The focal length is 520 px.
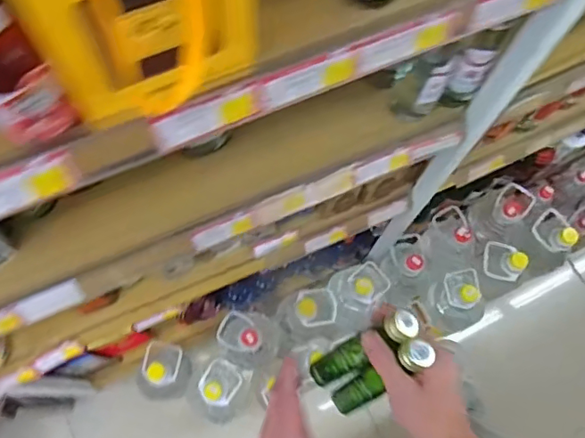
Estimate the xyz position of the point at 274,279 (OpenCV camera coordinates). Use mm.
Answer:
(-50, 165, 1395)

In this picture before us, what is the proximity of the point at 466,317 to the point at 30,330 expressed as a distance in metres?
1.037

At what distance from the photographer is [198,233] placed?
0.705m

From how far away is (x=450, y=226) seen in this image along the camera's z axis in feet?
4.601

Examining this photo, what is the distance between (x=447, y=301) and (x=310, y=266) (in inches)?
15.16

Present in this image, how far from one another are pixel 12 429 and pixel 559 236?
1.594m

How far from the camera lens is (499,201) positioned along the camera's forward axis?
58.68 inches

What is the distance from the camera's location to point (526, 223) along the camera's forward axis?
145.5cm

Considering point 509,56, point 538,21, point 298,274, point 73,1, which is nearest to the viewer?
point 73,1

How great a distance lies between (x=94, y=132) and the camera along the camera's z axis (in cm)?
40.0

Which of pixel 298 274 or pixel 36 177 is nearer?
pixel 36 177

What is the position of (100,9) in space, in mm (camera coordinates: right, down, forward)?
(-114, -124, 300)

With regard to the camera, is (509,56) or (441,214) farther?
(441,214)

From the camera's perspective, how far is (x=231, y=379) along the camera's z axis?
128.8 cm

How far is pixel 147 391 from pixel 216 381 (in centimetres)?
19.2

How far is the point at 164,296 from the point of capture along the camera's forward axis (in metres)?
1.003

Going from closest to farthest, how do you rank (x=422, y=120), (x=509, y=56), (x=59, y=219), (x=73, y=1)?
1. (x=73, y=1)
2. (x=509, y=56)
3. (x=59, y=219)
4. (x=422, y=120)

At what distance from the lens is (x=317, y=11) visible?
1.476ft

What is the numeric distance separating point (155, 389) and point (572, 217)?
3.989 ft

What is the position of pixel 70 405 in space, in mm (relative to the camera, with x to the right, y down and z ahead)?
(-657, 554, 1494)

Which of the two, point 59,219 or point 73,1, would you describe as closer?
point 73,1

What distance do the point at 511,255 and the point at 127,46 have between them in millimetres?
1227

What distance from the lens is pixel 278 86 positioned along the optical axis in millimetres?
438
